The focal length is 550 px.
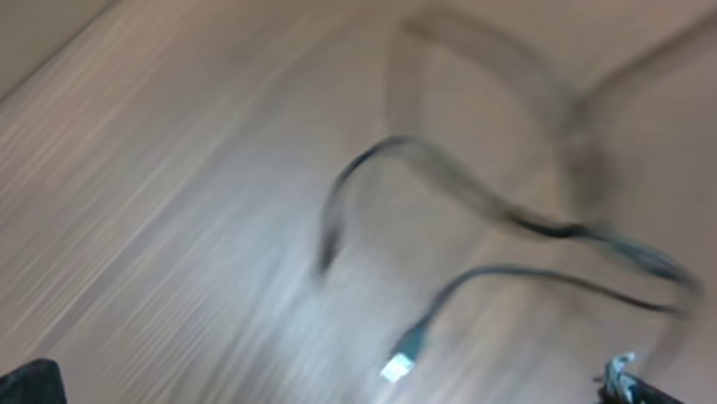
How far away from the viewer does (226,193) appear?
42.8 centimetres

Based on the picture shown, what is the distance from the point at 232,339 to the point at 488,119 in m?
0.28

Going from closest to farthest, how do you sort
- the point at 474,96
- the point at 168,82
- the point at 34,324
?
the point at 34,324
the point at 168,82
the point at 474,96

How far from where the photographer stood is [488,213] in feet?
1.48

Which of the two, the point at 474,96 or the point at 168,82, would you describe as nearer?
the point at 168,82

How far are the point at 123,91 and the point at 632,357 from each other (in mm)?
460

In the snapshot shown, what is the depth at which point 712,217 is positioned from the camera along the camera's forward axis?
1.561 feet

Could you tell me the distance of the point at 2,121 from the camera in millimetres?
422

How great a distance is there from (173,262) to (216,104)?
0.446ft

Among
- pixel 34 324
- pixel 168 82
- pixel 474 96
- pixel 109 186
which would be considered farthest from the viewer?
pixel 474 96

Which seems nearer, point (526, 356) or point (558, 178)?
point (526, 356)

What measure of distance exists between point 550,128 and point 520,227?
0.10 meters

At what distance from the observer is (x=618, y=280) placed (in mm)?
447

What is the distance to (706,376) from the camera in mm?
431

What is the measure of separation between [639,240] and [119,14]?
1.584 ft

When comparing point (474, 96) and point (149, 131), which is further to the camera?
point (474, 96)

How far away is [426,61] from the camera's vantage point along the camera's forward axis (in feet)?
1.60

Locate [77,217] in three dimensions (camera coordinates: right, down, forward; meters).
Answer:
(-0.215, 0.012, 0.407)

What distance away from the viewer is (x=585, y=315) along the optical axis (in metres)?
0.43

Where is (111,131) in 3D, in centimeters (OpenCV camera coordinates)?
(-20.0, -5.7, 43.1)

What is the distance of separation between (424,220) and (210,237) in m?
0.17

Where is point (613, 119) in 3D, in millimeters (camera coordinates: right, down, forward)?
(228, -73, 494)

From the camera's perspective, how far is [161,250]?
0.41m
